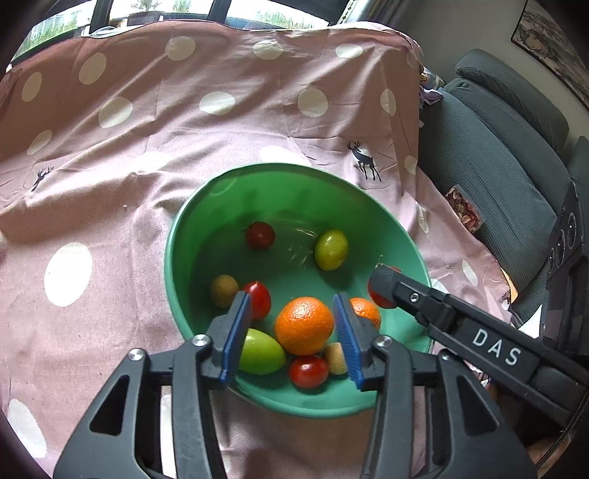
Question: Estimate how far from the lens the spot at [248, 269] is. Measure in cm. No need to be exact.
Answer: 21 cm.

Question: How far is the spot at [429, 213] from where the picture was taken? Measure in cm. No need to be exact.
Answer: 48 cm.

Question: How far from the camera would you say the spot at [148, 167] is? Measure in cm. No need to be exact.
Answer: 24 cm.

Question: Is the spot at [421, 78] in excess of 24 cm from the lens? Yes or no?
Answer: Yes.

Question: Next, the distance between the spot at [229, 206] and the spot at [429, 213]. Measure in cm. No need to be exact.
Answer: 48 cm.

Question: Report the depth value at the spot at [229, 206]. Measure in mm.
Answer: 195 mm.

